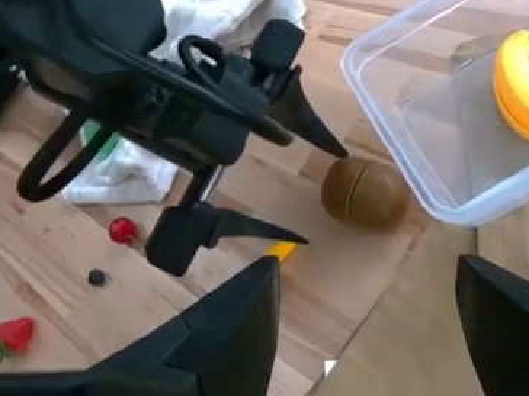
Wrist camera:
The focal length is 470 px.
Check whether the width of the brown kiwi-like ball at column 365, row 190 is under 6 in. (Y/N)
Y
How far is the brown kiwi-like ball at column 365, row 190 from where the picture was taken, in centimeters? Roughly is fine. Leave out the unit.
34
